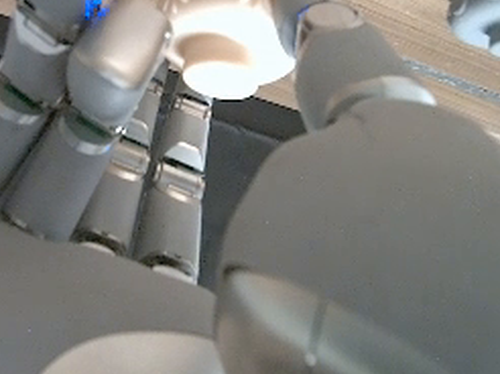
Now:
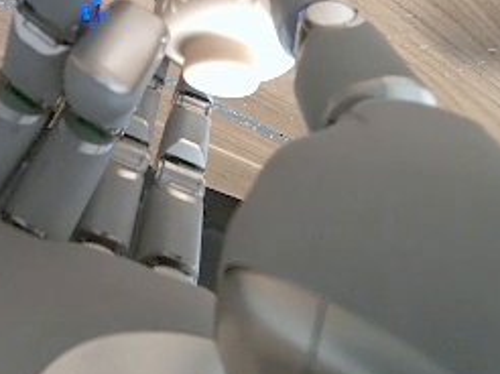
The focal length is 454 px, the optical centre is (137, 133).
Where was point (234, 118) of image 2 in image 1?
[434, 76]
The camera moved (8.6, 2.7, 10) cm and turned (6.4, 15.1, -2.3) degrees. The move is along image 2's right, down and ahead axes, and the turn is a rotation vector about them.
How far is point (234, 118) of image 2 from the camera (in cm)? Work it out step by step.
In image 1: (434, 76)
Lens distortion: small
Without the rotation = (434, 76) rotated by (-6.4, -15.1, 2.3) degrees = (285, 139)
Parallax in x = 285 - 234 = 51 px
Pixels from centre = 285 - 137 = 148 px
Depth = (focal length * move right - pixels from centre * move ahead) / parallax = (454 * 8.6 - 148 * 10) / 51 = (3904.4 - 1480) / 51 = 2424.4 / 51 = 47.5 cm
